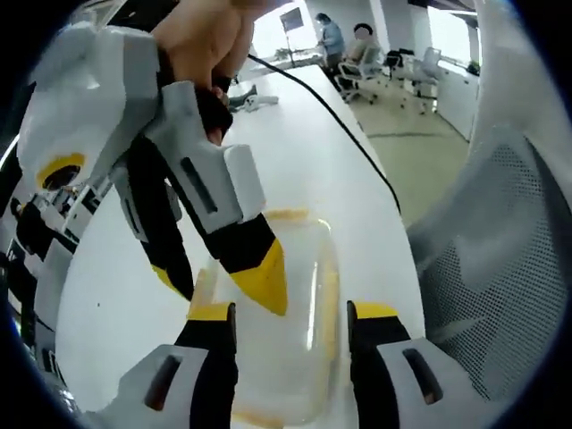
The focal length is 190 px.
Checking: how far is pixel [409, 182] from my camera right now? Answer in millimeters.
The depth is 1250 millimeters.

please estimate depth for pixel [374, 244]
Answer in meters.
I'd say 0.211 meters.

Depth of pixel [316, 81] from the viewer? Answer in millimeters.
Its depth is about 769 millimeters.

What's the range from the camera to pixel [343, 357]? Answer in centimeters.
Pixel [343, 357] sits about 14.1 centimeters away.

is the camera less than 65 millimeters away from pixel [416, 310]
No.

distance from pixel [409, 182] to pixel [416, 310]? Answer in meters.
It's about 1.402 meters.

